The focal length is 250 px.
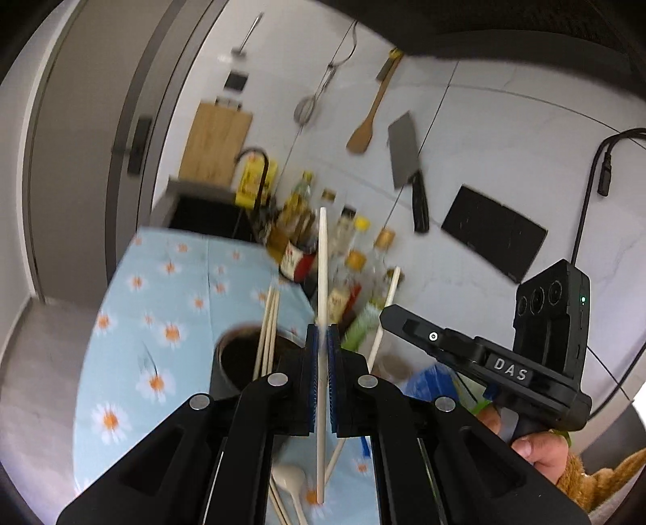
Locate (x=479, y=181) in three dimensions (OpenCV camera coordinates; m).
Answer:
(0.257, -0.148, 0.337)

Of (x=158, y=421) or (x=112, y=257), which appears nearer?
(x=158, y=421)

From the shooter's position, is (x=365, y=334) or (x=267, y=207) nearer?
(x=365, y=334)

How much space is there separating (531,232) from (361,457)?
0.412 metres

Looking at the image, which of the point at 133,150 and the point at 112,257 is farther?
the point at 112,257

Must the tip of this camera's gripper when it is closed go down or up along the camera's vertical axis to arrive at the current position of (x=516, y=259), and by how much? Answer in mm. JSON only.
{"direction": "up", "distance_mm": 50}

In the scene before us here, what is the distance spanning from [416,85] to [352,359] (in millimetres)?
648

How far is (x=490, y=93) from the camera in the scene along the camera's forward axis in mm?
298

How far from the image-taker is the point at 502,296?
0.967 ft

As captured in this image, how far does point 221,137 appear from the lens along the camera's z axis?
3.023ft

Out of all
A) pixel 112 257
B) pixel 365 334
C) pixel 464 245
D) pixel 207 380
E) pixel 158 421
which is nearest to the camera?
pixel 158 421

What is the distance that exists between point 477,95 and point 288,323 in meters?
0.616

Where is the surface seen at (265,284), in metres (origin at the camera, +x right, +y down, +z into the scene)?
(-0.149, 0.035, 0.614)

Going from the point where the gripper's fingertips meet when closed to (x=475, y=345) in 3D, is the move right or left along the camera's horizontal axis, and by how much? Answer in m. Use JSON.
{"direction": "right", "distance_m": 0.081}

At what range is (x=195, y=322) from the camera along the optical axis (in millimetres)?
408

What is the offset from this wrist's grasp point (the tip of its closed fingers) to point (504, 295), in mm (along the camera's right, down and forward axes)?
(262, 1, 161)

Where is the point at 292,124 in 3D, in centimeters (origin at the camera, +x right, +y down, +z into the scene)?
(-15.1, -68.8, 102.5)

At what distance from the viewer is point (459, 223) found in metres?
0.364

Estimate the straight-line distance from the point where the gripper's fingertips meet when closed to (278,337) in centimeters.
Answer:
13.6

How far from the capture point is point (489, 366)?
0.348 feet

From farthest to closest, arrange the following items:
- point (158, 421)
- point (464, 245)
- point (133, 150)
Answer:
point (133, 150)
point (464, 245)
point (158, 421)

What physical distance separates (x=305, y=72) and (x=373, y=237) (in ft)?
3.050

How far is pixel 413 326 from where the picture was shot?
5.92 inches

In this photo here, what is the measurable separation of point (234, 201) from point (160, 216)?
41.6 centimetres

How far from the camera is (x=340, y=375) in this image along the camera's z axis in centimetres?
8.3

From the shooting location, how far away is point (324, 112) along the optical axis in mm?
857

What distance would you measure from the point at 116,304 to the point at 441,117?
0.733 metres
